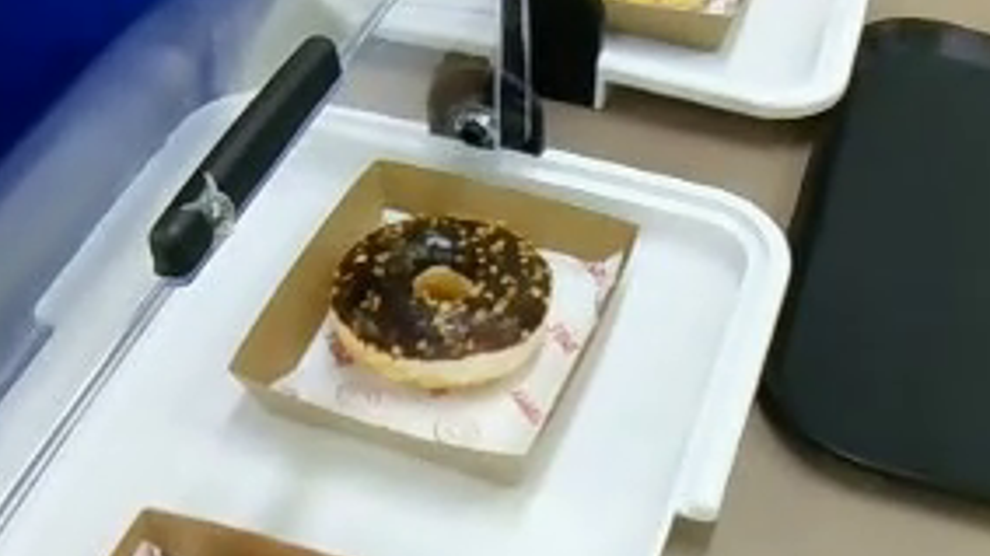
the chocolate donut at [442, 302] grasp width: 3.6 in
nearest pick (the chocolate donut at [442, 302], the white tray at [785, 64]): The chocolate donut
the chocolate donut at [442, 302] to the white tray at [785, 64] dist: 10.9 in
